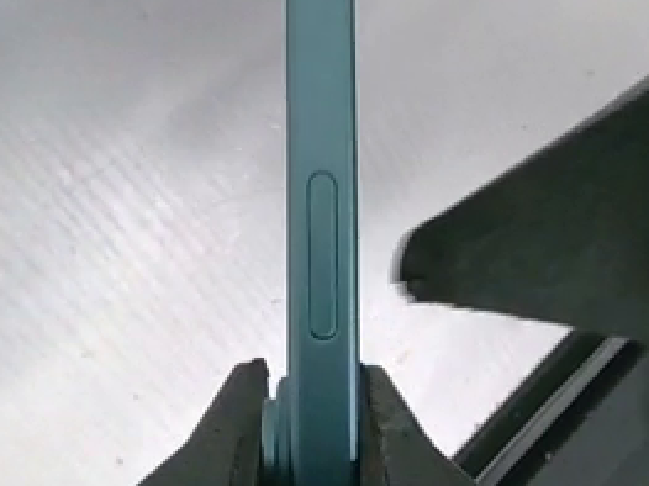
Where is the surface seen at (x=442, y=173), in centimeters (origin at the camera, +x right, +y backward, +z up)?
(4.0, -32.6, 2.3)

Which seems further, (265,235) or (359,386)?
(265,235)

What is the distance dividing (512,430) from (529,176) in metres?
0.21

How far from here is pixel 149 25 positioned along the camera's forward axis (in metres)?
0.26

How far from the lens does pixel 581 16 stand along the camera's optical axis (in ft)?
1.12

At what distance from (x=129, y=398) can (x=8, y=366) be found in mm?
38

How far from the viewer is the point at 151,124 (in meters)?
0.27

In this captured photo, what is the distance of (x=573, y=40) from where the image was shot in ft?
1.13

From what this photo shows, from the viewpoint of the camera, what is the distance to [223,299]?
0.29 meters

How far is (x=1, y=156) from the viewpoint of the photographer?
24.6 cm

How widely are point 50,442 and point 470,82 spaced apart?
174 mm

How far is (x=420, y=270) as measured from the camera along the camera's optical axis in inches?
7.15

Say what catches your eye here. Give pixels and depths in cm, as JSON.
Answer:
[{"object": "phone", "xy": [317, 38], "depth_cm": 11.1}]

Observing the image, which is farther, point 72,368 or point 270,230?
point 270,230

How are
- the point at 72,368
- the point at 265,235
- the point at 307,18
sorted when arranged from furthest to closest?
the point at 265,235 > the point at 72,368 > the point at 307,18

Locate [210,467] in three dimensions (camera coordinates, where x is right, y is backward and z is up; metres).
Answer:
(-0.012, -0.099, -0.023)

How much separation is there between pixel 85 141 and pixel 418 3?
0.375ft

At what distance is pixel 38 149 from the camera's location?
251 mm
